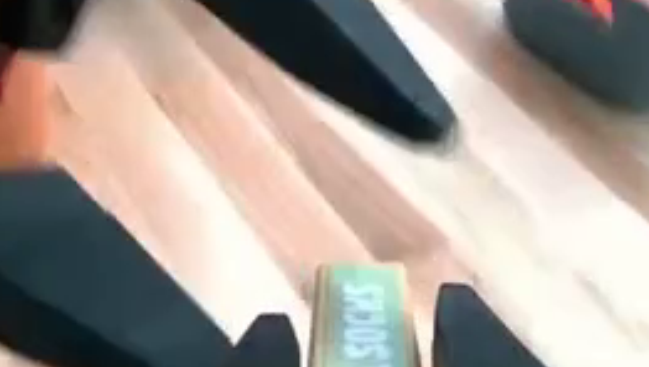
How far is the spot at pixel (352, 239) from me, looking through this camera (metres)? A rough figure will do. approx. 0.41 m
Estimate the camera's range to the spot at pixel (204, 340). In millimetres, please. approx. 110 mm
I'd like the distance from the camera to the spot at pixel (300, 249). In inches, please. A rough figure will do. approx. 16 in
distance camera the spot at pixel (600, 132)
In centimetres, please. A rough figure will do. approx. 46 cm
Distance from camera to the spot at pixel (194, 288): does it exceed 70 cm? no
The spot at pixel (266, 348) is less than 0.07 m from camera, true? no
